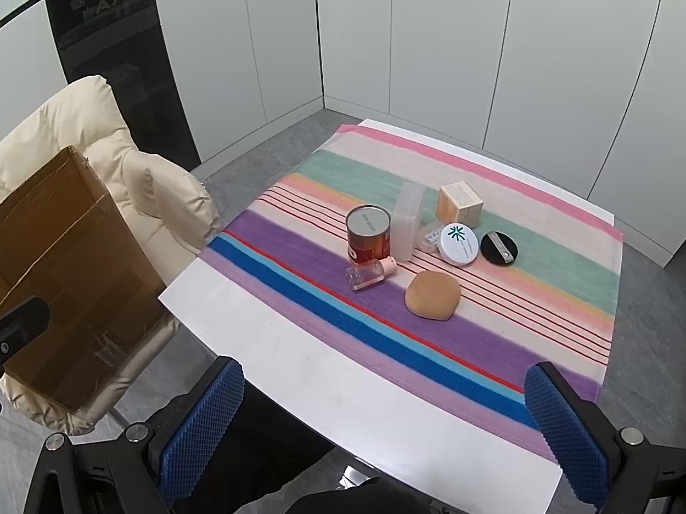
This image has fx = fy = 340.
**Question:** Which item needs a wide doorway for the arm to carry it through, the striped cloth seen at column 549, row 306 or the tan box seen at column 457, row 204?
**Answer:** the striped cloth

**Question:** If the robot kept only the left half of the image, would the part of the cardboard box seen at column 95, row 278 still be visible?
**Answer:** yes

